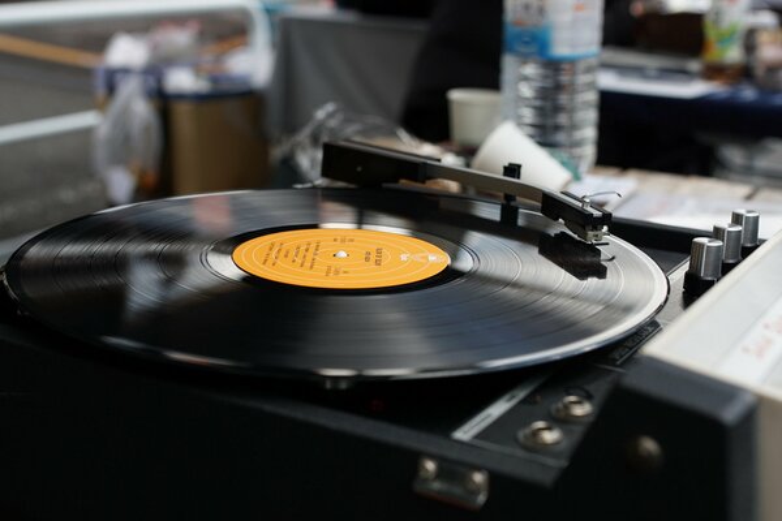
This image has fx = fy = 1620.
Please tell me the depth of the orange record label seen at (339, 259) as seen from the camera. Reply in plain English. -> I'd say 0.824 m.
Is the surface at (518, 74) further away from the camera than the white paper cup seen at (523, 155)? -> Yes
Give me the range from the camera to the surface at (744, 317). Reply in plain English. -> Around 0.696 m.
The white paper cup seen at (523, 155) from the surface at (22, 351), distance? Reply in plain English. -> The distance is about 0.425 m.
